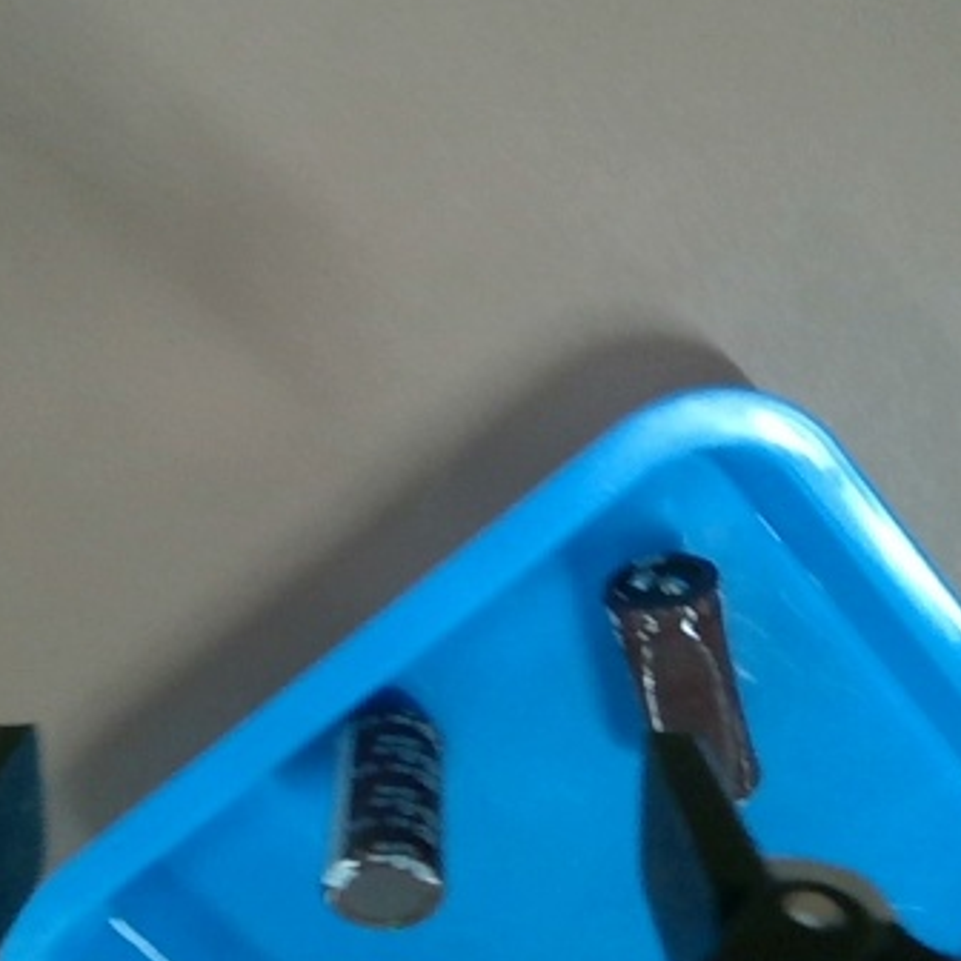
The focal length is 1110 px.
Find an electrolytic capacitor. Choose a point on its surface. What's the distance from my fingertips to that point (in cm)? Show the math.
Where the fingertips would meet: pixel (340, 797), depth ≈ 16.4 cm
Electrolytic capacitor: pixel (384, 879), depth ≈ 25.7 cm
Forward = object depth - fingertip depth = 25.7 - 16.4 = 9.3 cm
Right of the fingertips ≈ 0.5 cm
Down from the fingertips ≈ 5.5 cm
Total distance = √(forward² + right² + down²) = √(9.3² + 0.5² + 5.5²) = 10.8 cm
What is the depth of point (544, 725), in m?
0.305
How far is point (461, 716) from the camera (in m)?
0.303
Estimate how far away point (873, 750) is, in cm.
31.1
